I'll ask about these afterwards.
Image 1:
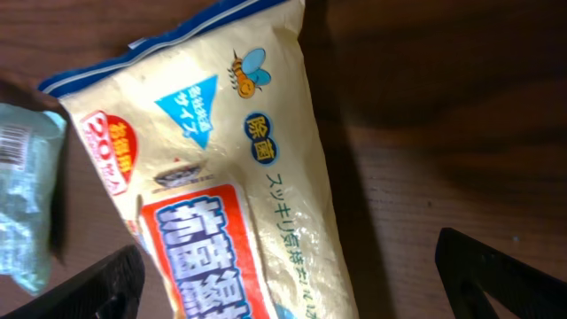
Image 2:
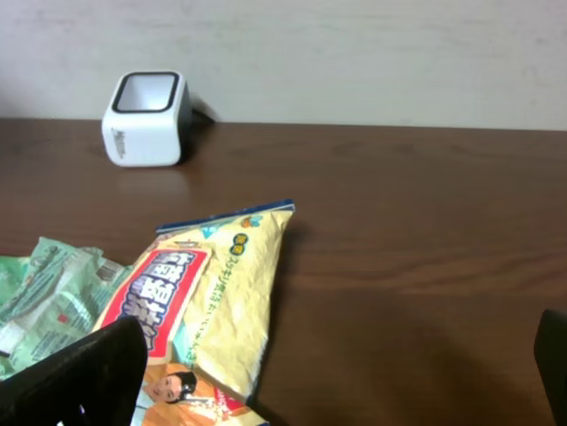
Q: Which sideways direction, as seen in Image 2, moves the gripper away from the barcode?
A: right
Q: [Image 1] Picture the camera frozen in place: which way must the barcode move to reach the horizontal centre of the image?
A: right
